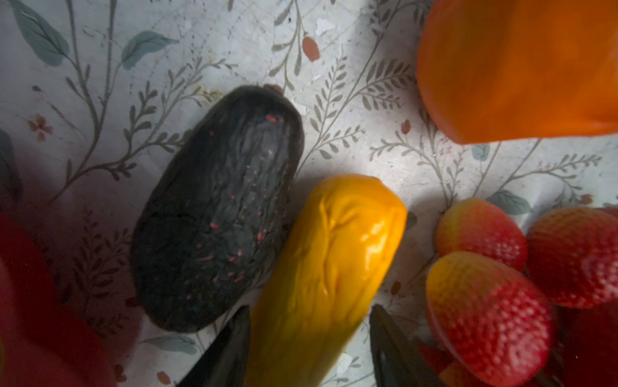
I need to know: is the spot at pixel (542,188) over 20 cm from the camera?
nope
